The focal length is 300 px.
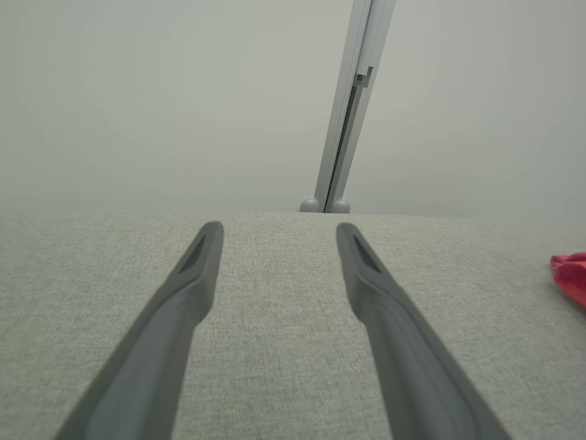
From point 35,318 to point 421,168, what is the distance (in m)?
0.67

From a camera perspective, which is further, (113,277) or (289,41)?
(289,41)

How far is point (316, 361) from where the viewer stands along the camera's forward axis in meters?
0.16

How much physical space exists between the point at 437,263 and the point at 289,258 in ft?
0.43

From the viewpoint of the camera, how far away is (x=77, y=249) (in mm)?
225

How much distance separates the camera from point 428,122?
0.60m

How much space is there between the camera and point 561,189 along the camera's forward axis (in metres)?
0.76

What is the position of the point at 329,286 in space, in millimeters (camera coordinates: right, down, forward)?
(26, 48, 218)

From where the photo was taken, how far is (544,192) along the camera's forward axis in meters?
0.75

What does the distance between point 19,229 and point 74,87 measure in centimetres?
33.0

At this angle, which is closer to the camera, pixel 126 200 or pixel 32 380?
pixel 32 380

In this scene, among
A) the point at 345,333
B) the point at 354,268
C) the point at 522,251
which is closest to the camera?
the point at 354,268

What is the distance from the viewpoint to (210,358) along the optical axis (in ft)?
0.51

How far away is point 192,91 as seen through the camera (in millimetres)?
491

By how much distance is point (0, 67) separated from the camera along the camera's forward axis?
0.42 meters

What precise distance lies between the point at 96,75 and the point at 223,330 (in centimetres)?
48.7

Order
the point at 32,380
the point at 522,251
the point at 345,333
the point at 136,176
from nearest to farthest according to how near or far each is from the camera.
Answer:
the point at 32,380 → the point at 345,333 → the point at 522,251 → the point at 136,176

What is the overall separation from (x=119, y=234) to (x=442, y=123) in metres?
0.61

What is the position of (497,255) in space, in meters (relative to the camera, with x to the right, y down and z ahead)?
(0.202, 0.035, 0.294)

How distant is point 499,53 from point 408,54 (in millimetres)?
188

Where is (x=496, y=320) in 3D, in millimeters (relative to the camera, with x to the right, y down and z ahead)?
(140, 69, 206)

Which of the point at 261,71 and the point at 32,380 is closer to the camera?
the point at 32,380

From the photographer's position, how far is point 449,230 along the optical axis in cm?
33.6
